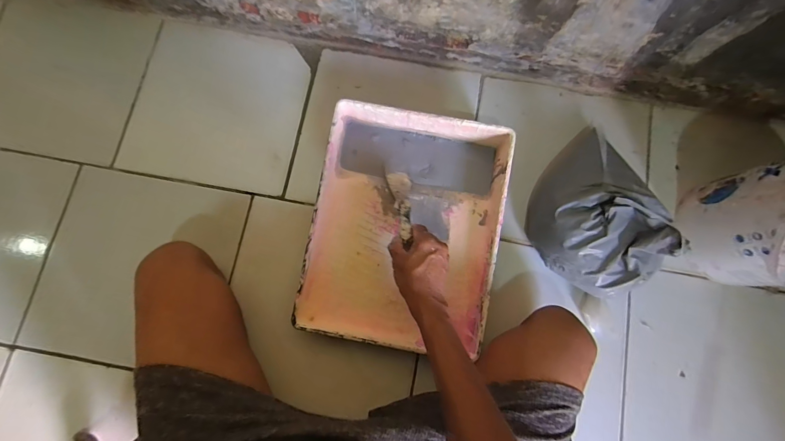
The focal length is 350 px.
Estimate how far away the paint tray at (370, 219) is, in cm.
53.6
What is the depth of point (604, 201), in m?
0.443
